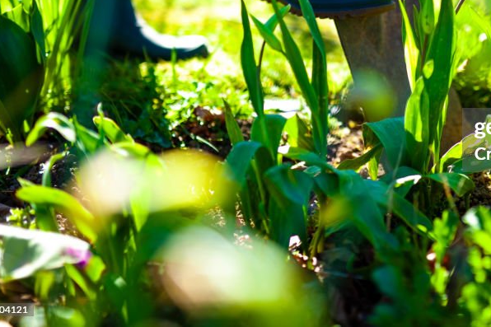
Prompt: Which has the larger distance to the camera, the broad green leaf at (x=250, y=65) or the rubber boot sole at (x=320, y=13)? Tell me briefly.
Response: The rubber boot sole is further.

